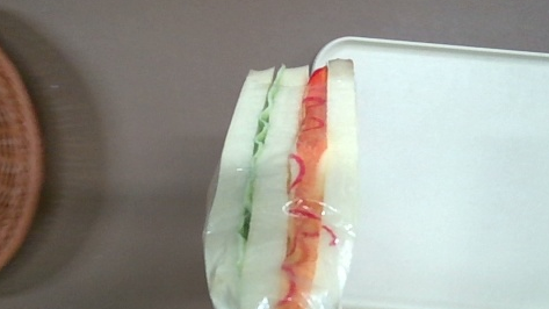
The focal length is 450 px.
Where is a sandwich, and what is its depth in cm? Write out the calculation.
Pixel: (282, 236)
Opposite edges: (204, 257), (351, 257)
Size in pixels = 351 − 204 = 147 px
Actual size ≈ 4.8 cm
Distance from the camera = focal length × actual size ÷ size in pixels = 450 × 4.8 ÷ 147 = 14.7 cm
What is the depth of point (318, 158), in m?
0.163
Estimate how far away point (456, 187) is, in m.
0.430
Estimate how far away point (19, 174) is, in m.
0.391
